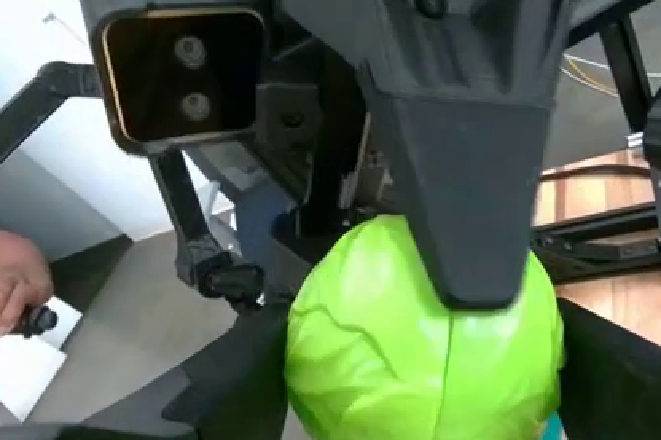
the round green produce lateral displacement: 0.3cm to the left
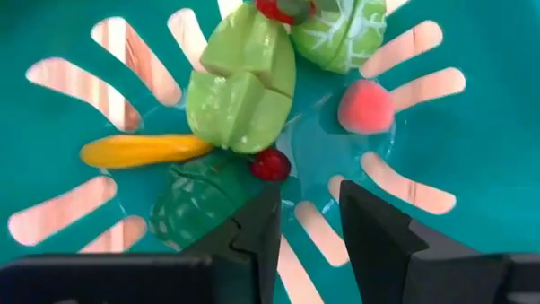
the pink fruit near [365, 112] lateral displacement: 3.2cm to the right
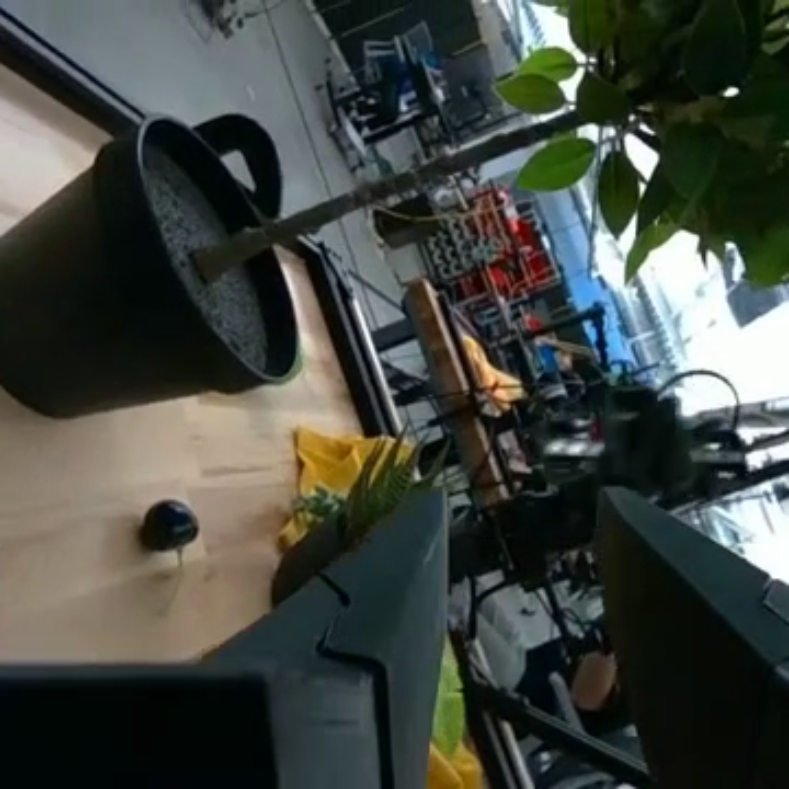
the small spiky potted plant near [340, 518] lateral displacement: 9.0cm to the left
